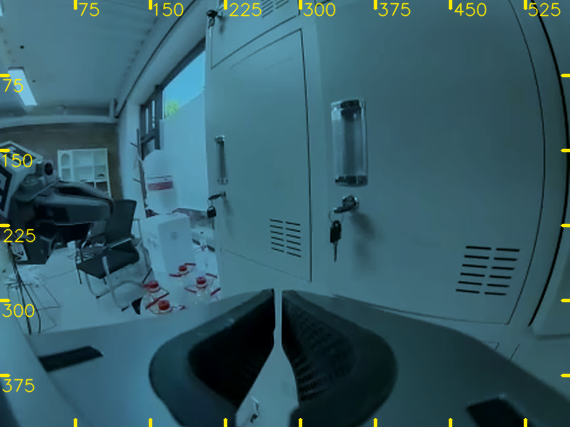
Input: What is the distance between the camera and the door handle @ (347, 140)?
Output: Around 256 mm.
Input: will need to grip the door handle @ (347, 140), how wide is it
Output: Around 46 mm.
